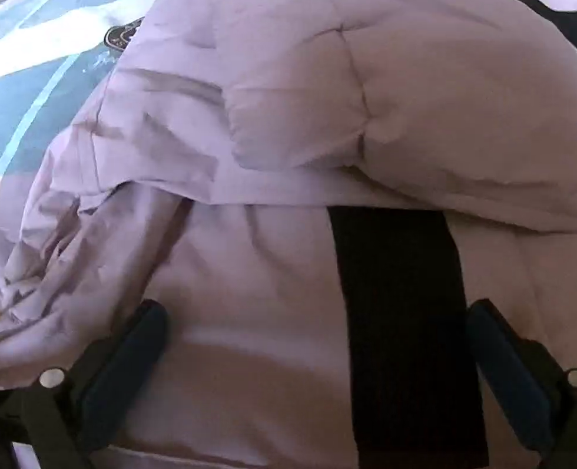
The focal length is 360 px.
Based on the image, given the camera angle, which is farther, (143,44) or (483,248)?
(143,44)

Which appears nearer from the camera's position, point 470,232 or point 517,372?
point 517,372

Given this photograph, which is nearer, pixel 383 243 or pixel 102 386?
pixel 102 386

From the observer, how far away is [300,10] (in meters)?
0.101

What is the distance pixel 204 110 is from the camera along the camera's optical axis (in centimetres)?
12.2

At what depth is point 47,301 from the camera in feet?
0.326

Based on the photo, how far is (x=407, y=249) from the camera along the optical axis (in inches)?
4.66

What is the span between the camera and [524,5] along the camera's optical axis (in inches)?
3.86

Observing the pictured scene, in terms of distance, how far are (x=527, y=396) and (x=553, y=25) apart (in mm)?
142

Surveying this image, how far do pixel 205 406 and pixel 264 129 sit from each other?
3.15 inches

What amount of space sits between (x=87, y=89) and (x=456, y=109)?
9.56 inches

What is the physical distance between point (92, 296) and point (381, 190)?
10.1cm

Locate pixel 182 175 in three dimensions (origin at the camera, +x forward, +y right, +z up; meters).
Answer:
(0.119, -0.036, 0.020)

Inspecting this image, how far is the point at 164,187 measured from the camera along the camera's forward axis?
117mm

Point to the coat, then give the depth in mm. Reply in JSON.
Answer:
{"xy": [373, 108], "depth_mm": 98}

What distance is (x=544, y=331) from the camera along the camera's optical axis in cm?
10.4

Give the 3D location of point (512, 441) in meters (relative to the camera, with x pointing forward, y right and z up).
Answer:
(0.079, 0.064, -0.063)

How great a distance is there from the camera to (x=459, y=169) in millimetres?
102
